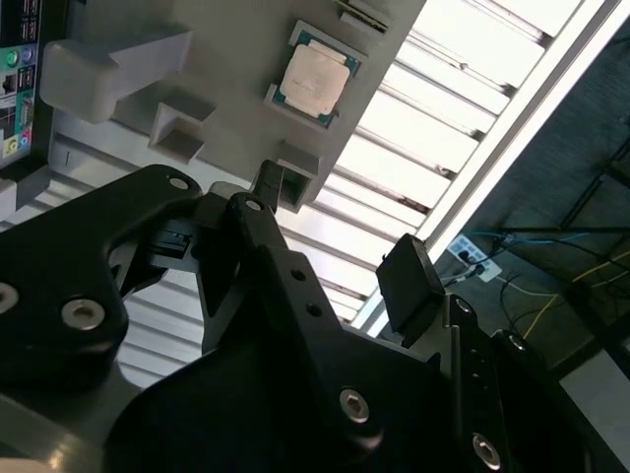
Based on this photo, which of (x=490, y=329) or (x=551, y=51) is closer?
(x=551, y=51)

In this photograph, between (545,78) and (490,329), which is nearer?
(545,78)

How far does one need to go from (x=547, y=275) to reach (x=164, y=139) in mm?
1446

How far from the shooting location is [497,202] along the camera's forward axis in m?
1.259

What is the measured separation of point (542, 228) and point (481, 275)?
26.3 centimetres

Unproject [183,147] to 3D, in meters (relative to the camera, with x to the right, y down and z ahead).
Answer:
(-0.103, -0.069, 0.309)

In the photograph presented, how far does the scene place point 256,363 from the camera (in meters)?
0.072

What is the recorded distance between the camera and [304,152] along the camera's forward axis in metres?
0.328

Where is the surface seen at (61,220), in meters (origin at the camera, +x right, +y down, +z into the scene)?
(-0.049, -0.003, 0.075)

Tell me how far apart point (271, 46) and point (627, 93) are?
4.028 ft

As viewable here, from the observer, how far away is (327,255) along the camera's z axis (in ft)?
1.295

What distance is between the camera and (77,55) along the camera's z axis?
16.9 cm

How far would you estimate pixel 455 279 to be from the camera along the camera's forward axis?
1.420 metres

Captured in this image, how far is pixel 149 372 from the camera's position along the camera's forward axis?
19.76 inches

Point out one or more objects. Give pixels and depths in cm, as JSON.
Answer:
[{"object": "cpu", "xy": [315, 78], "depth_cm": 28.5}]

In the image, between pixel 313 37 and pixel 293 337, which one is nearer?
pixel 293 337

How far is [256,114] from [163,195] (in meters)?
0.237

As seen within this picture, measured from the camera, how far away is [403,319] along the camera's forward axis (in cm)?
12.7
